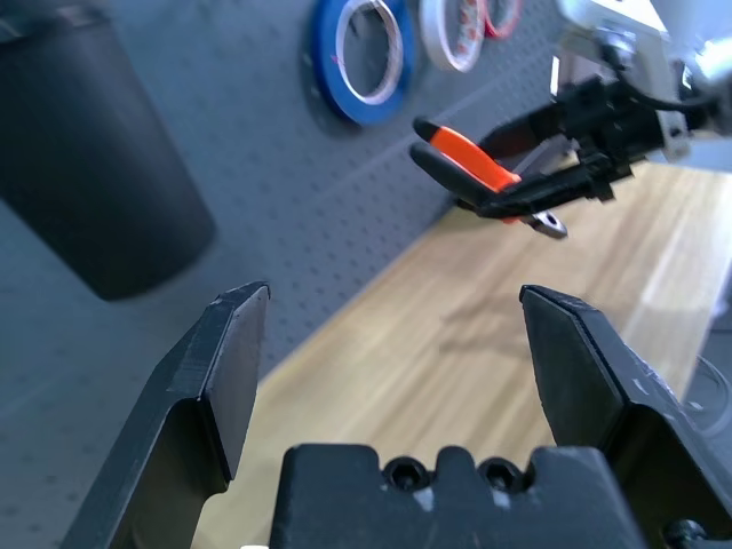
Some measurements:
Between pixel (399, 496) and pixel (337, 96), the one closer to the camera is pixel (399, 496).
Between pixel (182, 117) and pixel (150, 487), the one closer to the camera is pixel (150, 487).
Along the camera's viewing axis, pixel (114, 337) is 0.289 m out.
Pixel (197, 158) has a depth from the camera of 0.295 m.
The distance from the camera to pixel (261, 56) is 0.308 m.
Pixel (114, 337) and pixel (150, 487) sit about 0.255 m from each other.
